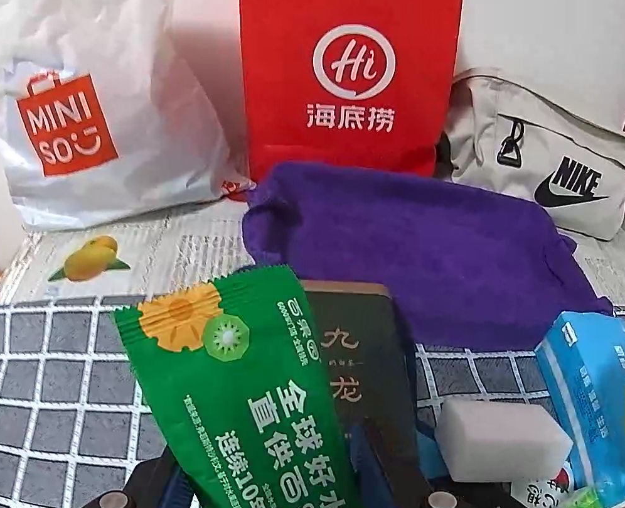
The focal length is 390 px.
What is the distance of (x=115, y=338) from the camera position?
25.4cm

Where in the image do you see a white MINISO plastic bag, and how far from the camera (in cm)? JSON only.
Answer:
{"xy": [83, 101], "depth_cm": 26.7}

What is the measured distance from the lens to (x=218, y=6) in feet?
1.340

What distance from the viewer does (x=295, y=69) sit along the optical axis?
372 mm

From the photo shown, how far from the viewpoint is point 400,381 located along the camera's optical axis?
194 millimetres

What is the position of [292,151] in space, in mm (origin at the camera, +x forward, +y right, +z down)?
(434, -21, -119)

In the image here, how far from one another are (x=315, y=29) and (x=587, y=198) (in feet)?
1.329

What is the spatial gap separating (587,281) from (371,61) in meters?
0.314

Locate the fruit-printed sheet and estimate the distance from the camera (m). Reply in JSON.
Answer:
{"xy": [158, 252], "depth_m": 0.351}

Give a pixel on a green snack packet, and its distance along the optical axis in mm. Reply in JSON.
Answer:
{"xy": [265, 446], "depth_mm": 92}

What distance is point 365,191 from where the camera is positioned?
43.0cm

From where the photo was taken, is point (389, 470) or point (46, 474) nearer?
point (389, 470)

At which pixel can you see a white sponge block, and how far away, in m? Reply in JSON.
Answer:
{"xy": [503, 440], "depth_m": 0.184}

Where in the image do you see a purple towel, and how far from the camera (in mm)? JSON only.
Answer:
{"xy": [422, 252], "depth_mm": 374}

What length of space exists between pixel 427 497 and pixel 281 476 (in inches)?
1.63

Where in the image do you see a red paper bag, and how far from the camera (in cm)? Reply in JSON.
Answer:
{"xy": [346, 70], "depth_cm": 37.4}

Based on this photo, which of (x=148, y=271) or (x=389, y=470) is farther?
(x=148, y=271)

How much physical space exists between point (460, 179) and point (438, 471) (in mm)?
384

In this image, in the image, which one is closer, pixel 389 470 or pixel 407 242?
pixel 389 470

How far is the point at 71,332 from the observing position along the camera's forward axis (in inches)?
9.86

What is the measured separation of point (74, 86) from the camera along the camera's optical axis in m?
0.257

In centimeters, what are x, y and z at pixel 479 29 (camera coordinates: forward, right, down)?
(46.1, 24.7, -34.2)

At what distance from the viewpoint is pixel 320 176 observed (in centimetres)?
42.6
